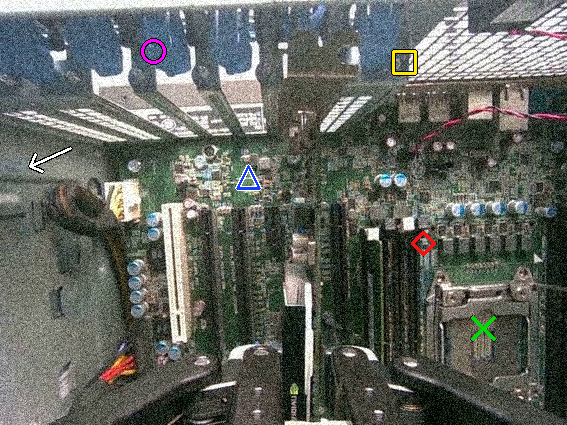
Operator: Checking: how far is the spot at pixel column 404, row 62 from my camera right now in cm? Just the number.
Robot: 11.1
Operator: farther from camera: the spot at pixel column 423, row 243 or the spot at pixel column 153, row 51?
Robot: spot at pixel column 423, row 243
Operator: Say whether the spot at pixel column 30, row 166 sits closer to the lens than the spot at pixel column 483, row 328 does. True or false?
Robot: true
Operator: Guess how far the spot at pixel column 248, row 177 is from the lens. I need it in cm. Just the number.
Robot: 22.1
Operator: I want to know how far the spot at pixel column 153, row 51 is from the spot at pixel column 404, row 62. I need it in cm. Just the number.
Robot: 7.7
